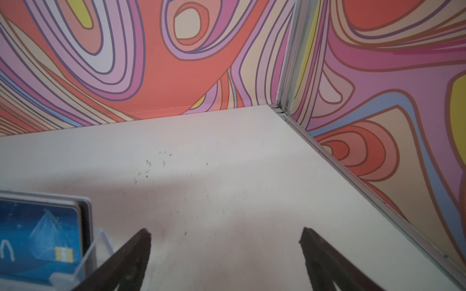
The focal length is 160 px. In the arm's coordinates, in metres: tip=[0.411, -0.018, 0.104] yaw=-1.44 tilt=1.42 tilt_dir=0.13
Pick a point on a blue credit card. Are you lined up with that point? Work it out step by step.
Blue credit card: at (41, 245)
Where the gripper would land, going straight down: below the picture
Gap right in the picture ≈ -0.102 m
Gap up in the picture ≈ -0.002 m
Picture right, in the arm's axes = (cos(yaw), sin(yaw)) = (cos(-1.44), sin(-1.44)) = (0.130, -0.991)
Picture up, in the arm's axes = (-sin(yaw), cos(yaw)) = (0.991, 0.130)
Move = gap right * picture right + gap up * picture up = -0.102 * (0.130, -0.991) + (-0.002) * (0.991, 0.130) = (-0.015, 0.101) m
Target = tip + move = (0.411, -0.018) + (-0.015, 0.101) = (0.396, 0.083) m
Length of the move = sqrt((-0.015)^2 + 0.101^2) = 0.102 m
Lined up (within 0.02 m)? 0.102 >= 0.02, so no
